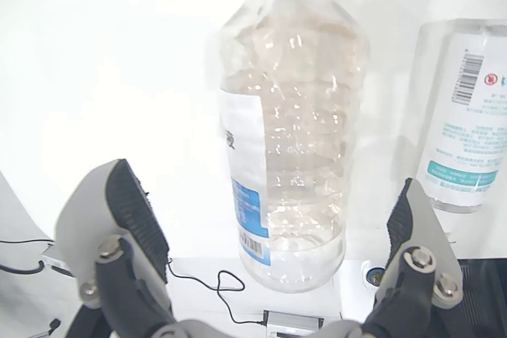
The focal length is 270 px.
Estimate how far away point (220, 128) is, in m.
0.178
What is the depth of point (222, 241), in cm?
22.9
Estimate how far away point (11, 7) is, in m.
0.153
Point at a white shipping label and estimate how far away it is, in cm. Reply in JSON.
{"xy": [488, 74], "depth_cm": 10.8}
